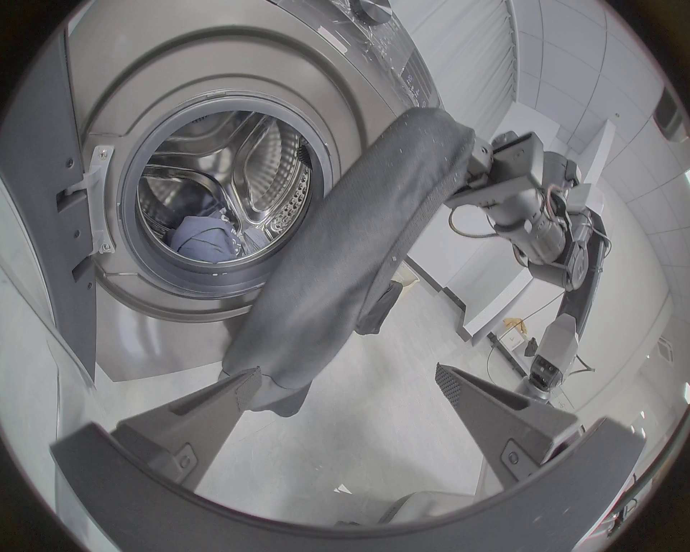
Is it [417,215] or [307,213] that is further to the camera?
[307,213]

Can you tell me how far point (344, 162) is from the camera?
283 mm

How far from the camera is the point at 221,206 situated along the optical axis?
0.459 metres

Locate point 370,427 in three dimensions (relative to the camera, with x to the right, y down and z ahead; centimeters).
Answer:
(8.9, 54.2, 53.9)

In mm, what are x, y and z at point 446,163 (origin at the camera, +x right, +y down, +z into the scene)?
(73, -80, 111)

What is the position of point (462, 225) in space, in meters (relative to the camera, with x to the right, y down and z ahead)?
(1.469, -0.616, 2.050)

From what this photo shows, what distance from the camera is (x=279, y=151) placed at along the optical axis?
1.475ft

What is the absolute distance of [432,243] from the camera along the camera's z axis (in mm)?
2310

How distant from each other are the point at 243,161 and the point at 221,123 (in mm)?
114

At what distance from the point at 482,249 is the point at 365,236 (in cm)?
259.4

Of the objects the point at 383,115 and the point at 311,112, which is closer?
the point at 311,112

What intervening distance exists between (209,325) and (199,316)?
0.140 ft

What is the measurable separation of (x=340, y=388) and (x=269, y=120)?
86.3 cm

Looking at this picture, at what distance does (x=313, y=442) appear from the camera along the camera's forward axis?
42.2cm

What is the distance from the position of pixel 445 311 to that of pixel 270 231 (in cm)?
201.0

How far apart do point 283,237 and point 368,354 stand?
0.677m

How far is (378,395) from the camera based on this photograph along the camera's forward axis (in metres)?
0.671

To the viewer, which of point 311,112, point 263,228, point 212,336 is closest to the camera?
point 311,112

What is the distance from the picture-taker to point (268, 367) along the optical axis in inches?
7.93

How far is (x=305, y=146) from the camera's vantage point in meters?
0.233

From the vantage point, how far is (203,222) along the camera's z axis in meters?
0.319

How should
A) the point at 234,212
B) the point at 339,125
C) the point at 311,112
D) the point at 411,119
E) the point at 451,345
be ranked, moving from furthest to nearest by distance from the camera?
the point at 451,345 → the point at 234,212 → the point at 339,125 → the point at 311,112 → the point at 411,119

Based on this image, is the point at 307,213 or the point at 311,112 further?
the point at 307,213
